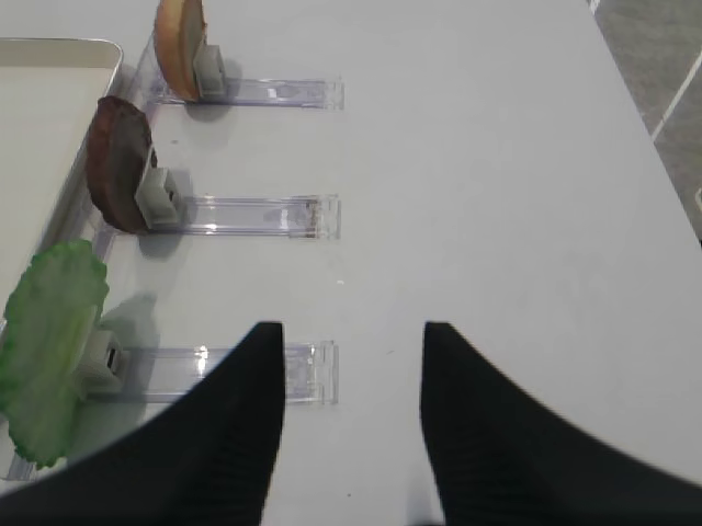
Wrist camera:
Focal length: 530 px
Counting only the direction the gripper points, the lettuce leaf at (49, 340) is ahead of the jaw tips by 5.0 in.
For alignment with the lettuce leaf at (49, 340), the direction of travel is left.
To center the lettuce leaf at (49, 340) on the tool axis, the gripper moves 5.8 in left and 2.9 in down.
